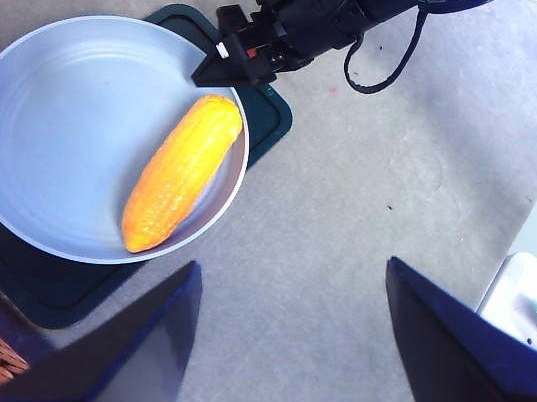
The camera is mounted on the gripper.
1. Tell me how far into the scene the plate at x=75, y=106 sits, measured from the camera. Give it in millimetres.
It's about 367 mm away.
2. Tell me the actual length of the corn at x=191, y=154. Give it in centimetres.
That's around 13.6 cm.
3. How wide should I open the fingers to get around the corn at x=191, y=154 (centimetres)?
Best guess: 4.5 cm.
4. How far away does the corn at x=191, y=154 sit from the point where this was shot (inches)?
Roughly 13.3 in from the viewpoint.
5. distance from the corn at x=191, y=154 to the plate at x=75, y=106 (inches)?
About 4.4 in.
